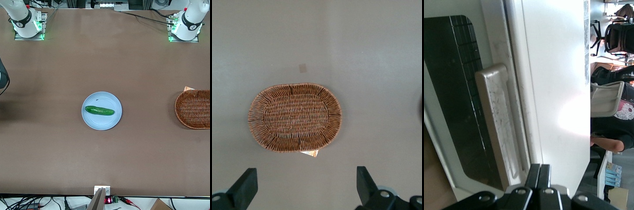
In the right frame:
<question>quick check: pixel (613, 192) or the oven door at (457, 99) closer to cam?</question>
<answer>the oven door at (457, 99)</answer>
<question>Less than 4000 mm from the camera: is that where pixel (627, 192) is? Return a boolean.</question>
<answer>true</answer>
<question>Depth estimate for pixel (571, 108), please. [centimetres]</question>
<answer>about 28.8 cm</answer>
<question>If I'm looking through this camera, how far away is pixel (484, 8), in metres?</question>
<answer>about 0.169 m</answer>
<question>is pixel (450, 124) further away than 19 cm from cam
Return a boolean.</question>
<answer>true</answer>
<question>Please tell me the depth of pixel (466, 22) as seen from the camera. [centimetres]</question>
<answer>about 19.5 cm</answer>
